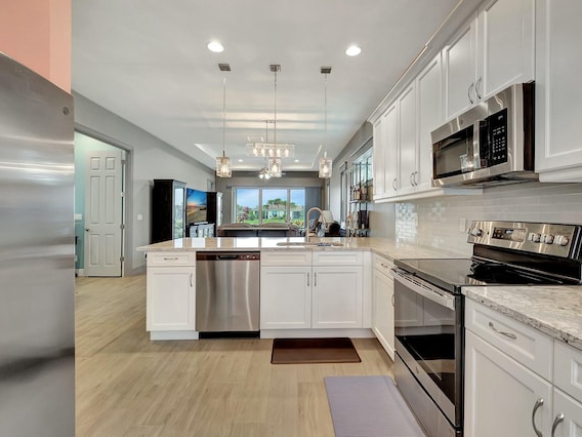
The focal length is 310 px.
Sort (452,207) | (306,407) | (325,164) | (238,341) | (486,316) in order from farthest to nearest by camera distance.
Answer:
(325,164) → (238,341) → (452,207) → (306,407) → (486,316)

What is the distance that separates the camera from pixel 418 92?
2490mm

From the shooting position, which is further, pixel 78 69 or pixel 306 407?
pixel 78 69

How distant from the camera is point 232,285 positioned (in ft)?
9.71

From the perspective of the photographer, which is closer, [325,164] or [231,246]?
[231,246]

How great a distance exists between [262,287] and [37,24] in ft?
7.63

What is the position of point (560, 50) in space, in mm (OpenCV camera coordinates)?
(1052, -652, 1183)

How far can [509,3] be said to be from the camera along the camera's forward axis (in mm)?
1473

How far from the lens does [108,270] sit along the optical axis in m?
5.87

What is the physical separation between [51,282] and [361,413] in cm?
177

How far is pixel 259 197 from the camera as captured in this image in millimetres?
12296

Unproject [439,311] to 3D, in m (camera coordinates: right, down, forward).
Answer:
(0.73, 0.46, 1.52)

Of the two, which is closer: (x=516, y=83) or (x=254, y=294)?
(x=516, y=83)

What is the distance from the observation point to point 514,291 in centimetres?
125

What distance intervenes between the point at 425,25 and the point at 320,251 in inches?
83.0

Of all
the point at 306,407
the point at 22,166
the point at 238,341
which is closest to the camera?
the point at 22,166

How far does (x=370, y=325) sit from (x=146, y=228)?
16.7 feet

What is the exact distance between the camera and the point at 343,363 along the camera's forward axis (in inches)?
99.6

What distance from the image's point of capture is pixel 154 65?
3.31m

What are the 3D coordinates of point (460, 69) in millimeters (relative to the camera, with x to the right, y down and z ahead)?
(1052, -923, 1904)

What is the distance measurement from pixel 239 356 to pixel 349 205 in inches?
171

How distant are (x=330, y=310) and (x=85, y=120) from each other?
4070 mm

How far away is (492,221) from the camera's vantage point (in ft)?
6.54
